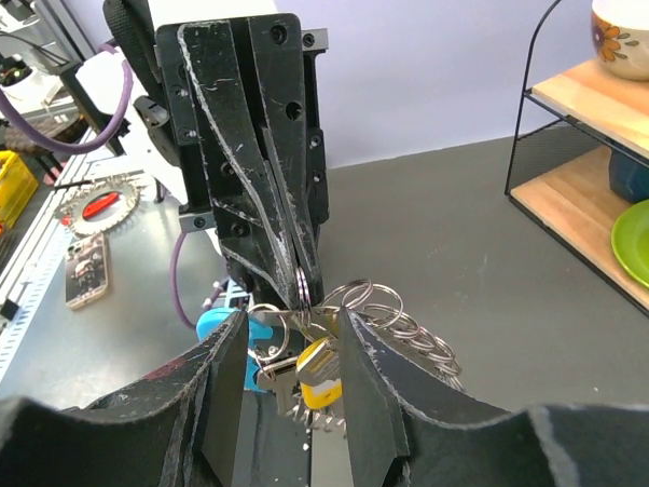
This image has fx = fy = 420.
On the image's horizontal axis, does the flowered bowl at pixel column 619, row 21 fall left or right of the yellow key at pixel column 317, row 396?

right

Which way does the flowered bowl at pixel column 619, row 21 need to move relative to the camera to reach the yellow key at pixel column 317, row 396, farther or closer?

closer

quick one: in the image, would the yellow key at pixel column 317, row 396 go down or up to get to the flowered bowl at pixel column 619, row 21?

up

